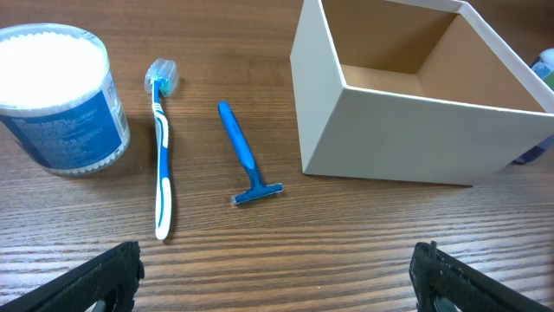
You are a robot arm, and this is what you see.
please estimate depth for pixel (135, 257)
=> 93 millimeters
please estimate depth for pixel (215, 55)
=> 344 millimeters
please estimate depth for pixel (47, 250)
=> 186 millimeters
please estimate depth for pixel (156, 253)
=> 197 millimeters
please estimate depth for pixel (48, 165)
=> 207 millimeters
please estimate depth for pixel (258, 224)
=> 224 millimeters
